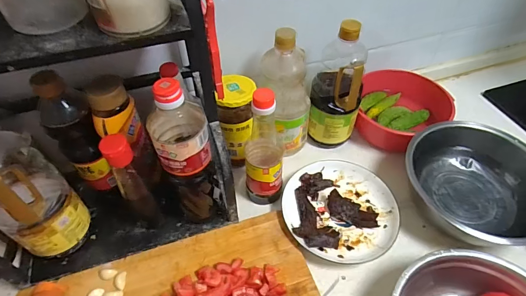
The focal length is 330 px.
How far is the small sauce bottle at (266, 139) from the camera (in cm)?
53.3
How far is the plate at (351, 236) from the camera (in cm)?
58.7
